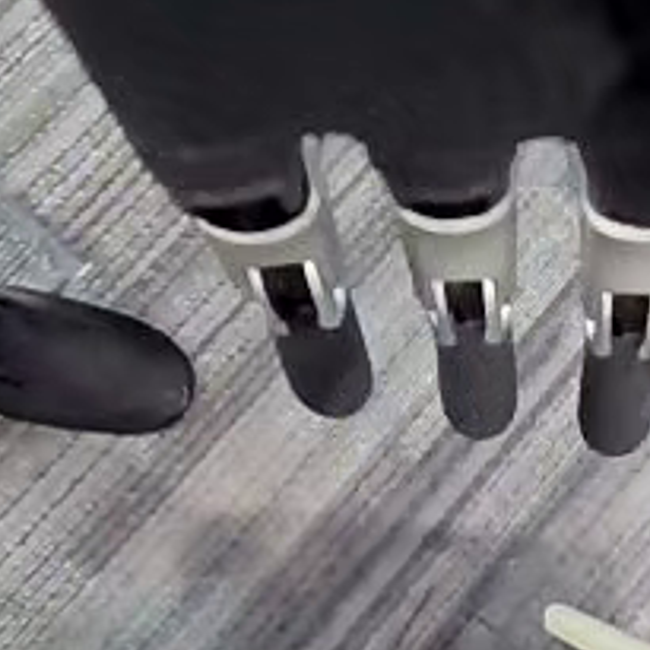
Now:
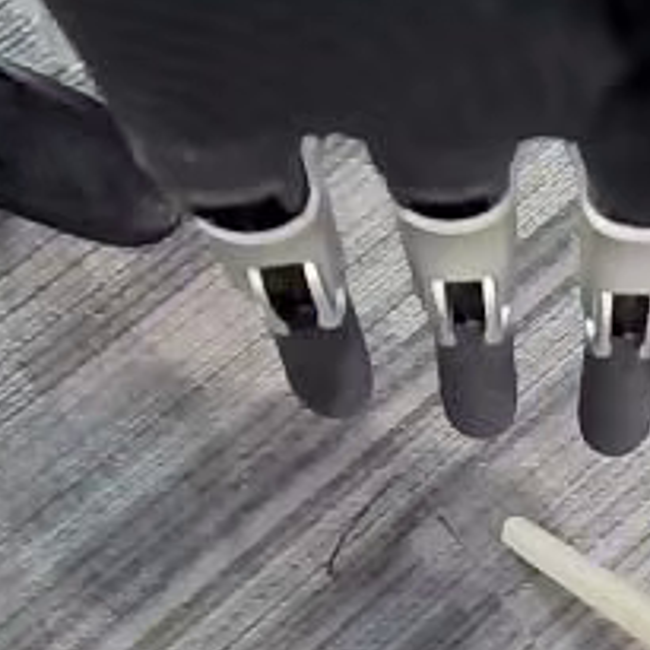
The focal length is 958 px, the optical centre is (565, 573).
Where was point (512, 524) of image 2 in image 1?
[552, 612]
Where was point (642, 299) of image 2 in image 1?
on the gripper
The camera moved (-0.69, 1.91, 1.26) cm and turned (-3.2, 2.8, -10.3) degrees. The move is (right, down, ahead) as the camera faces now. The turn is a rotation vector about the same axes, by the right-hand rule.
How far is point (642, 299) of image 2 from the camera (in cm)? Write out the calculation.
Same point in image 1: it moves with the camera, so can't triangulate
Depth by eye ~ 15.7 cm
